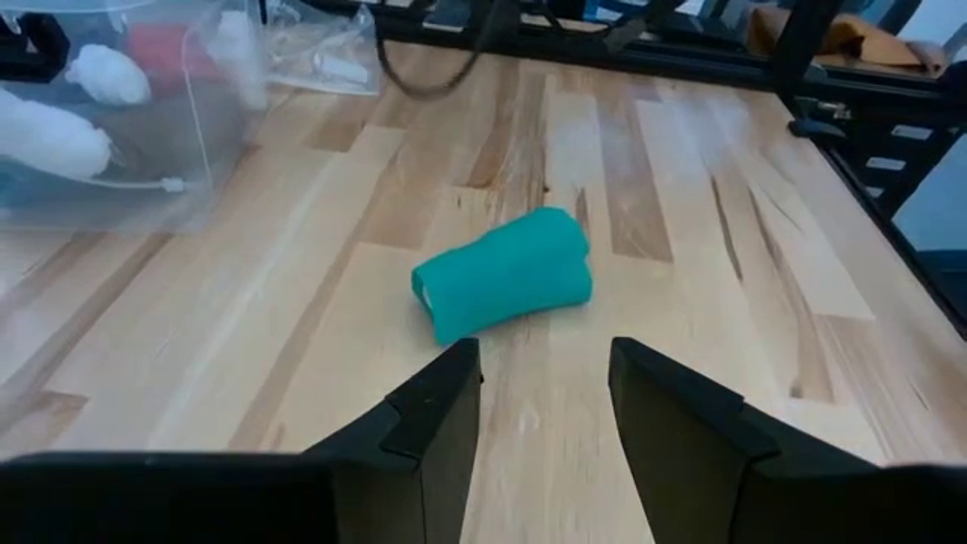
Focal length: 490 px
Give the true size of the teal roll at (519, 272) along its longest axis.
~0.108 m
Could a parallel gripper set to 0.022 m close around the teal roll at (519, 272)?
No
